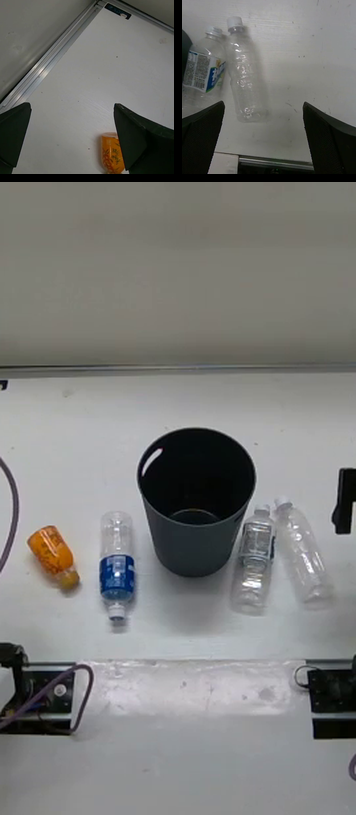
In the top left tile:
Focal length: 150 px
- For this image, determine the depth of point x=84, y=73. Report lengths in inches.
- The z-distance from the camera to point x=84, y=73 is 19 inches.
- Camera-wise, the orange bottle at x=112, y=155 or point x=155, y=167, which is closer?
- In this photo, of the orange bottle at x=112, y=155 and point x=155, y=167, the one closer to the camera is point x=155, y=167.
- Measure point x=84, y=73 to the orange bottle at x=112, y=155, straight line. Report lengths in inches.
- Measured in 3D, the distance from point x=84, y=73 to the orange bottle at x=112, y=155 is 10 inches.
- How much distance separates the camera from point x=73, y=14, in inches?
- Seen from the camera, point x=73, y=14 lies at a depth of 22 inches.
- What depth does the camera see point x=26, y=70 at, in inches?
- The camera sees point x=26, y=70 at a depth of 19 inches.
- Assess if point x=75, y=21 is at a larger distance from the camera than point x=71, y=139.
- Yes
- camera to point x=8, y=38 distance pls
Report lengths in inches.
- Seen from the camera, point x=8, y=38 lies at a depth of 13 inches.
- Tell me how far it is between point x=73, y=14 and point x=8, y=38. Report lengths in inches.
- As the crow flies, point x=73, y=14 to point x=8, y=38 is 12 inches.
